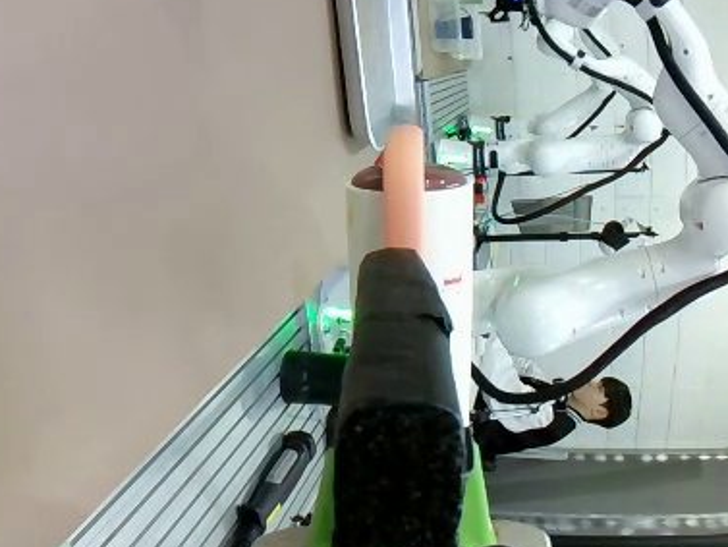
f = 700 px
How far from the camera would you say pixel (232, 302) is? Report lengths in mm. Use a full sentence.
Pixel (232, 302) appears at a camera distance of 556 mm.
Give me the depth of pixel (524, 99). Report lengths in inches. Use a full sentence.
In this image, the depth of pixel (524, 99) is roughly 145.2 in.
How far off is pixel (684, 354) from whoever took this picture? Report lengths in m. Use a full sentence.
The camera is separated from pixel (684, 354) by 3.919 m.
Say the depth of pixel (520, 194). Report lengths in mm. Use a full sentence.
The range from the camera to pixel (520, 194) is 3028 mm.
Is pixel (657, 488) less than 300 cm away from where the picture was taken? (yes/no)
no
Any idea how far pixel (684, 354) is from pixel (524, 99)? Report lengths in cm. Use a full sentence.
As the crow flies, pixel (684, 354) to pixel (524, 99) is 180.0 cm.
